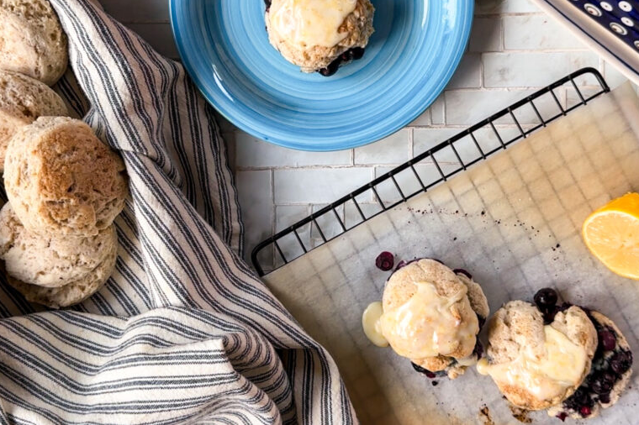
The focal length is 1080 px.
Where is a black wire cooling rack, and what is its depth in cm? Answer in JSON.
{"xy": [430, 166], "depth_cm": 73.3}
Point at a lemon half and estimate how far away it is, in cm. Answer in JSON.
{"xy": [633, 237], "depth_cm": 67.8}
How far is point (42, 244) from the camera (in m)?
0.653
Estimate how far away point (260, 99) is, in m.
0.712
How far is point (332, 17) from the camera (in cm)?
65.6
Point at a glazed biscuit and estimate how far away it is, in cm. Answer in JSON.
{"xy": [531, 345], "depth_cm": 67.7}
